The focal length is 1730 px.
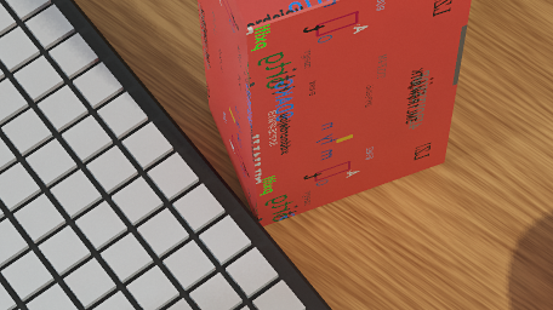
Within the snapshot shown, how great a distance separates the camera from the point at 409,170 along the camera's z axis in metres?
0.764

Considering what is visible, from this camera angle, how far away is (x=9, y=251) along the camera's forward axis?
73.8 cm

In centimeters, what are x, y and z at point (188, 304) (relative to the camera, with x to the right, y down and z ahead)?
(-3.7, 6.3, 72.6)

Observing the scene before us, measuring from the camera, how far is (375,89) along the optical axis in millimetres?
681

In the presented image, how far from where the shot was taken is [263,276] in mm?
731

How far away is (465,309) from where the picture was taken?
0.741 metres

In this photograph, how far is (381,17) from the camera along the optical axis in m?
0.631

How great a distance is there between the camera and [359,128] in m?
0.708

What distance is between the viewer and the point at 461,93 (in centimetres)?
78.7

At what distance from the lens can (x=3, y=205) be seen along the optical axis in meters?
0.751
